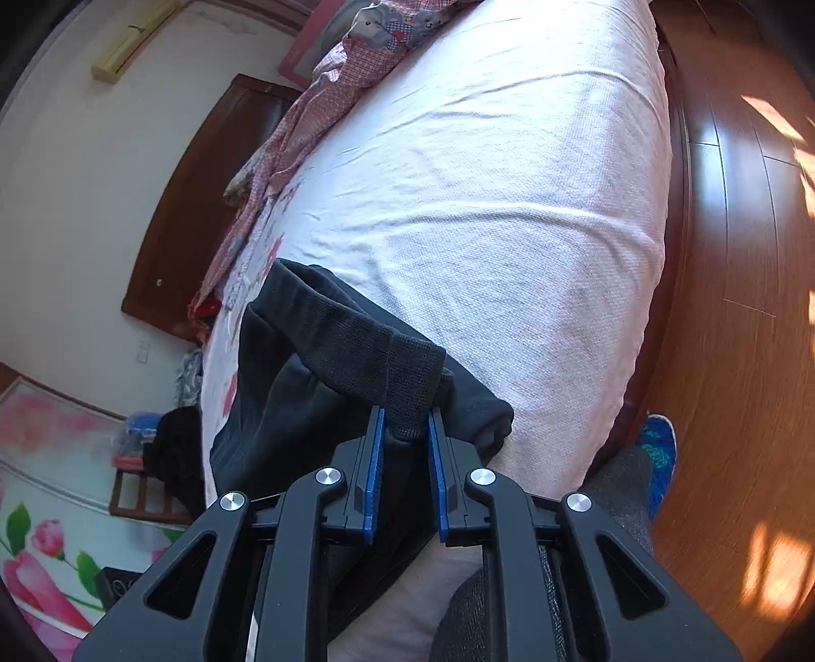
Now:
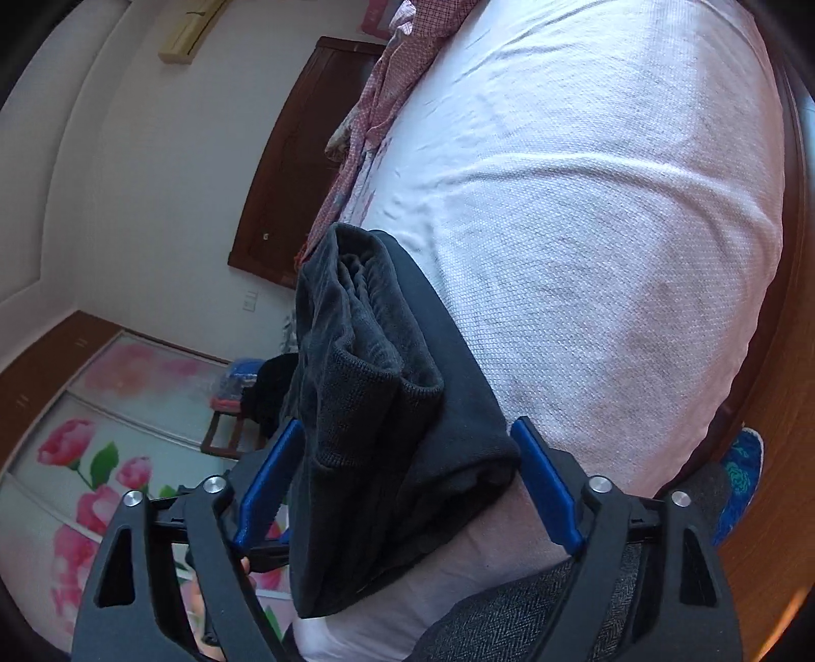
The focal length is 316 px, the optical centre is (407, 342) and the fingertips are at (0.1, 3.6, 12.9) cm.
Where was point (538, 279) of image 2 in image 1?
[490, 294]
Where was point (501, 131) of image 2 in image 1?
[442, 182]
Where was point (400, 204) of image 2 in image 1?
[326, 245]
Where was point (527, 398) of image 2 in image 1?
[493, 382]
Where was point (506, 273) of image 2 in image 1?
[461, 293]
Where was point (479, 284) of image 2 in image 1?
[436, 304]
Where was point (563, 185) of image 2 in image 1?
[504, 226]
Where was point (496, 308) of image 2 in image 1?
[457, 320]
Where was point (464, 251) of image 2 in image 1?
[415, 279]
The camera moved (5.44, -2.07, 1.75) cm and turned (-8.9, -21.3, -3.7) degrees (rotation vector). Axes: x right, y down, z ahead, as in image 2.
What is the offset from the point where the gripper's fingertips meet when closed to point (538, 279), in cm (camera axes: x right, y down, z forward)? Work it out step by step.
In image 1: (490, 294)
Lens distortion: small
With the camera's turn undone = (490, 294) rotated by (8.9, 21.3, 3.7) degrees = (650, 238)
Disparity in x = 650 - 538 = 112 px
Pixels from centre = 650 - 407 = 243 px
Depth = (focal length * move right - pixels from centre * move ahead) / disparity = (316 * 5.44 - 243 * 1.75) / 112 = (1719.04 - 425.25) / 112 = 1293.79 / 112 = 11.6 cm
Right of the camera ~ 5.2 cm
Down from the camera ~ -2.5 cm
Offset = (right, down, depth) - fingertips = (5.2, -2.5, 11.6) - (0.1, 3.6, 12.9) = (5.1, -6.1, -1.3) cm
Would the fingertips close on that exact spot? no
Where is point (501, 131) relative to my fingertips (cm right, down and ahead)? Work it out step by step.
In image 1: (442, 182)
Lens distortion: too large to triangulate
Depth ~ 16.1 cm
Right of the camera ~ 6.0 cm
Down from the camera ~ -13.4 cm
Offset = (right, down, depth) - fingertips = (6.0, -13.4, 16.1) - (0.1, 3.6, 12.9) = (5.9, -17.0, 3.2) cm
Would the fingertips close on that exact spot? no
